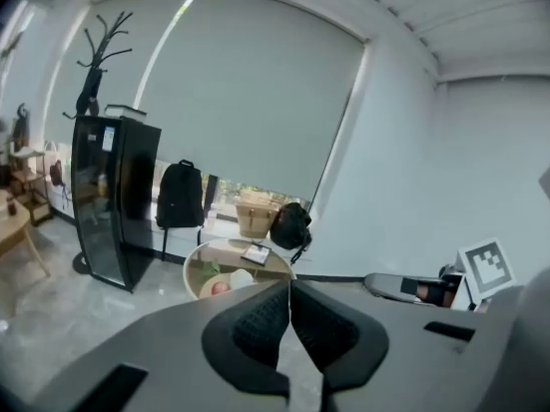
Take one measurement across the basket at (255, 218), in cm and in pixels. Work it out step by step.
Actual size ≈ 29.8 cm
Opposite edges: (237, 219), (272, 222)
Size in the image = √((272 - 237)² + (222 - 219)²) = 35 px
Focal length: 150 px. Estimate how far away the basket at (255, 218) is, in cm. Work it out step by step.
Depth = focal length · actual size / size in the image = 150 · 29.8 / 35 = 127.7 cm
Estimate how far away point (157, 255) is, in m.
1.085
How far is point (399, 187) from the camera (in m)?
1.432
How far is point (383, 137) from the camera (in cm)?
121.2
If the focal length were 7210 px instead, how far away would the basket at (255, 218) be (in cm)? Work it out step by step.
Depth = focal length · actual size / size in the image = 7210 · 29.8 / 35 = 6138.8 cm
